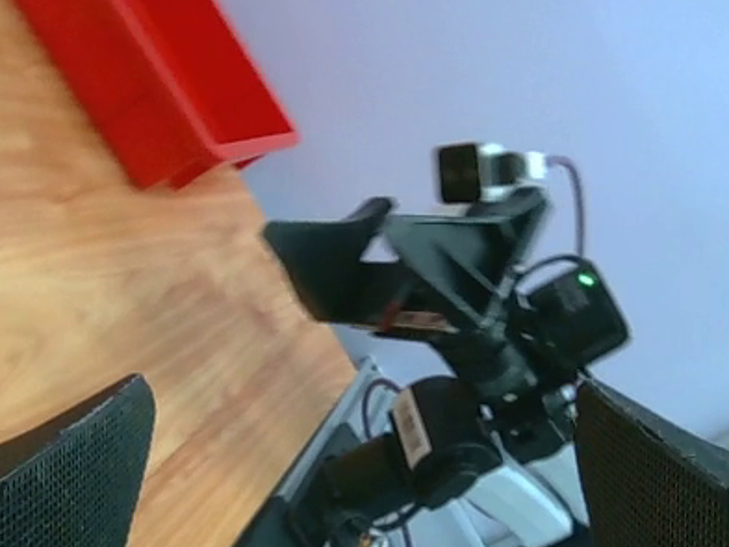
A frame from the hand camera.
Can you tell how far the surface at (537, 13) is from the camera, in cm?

About 81.4 cm

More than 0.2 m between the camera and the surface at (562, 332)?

Yes

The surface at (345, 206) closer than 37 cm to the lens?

No

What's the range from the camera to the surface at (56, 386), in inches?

About 15.2 in

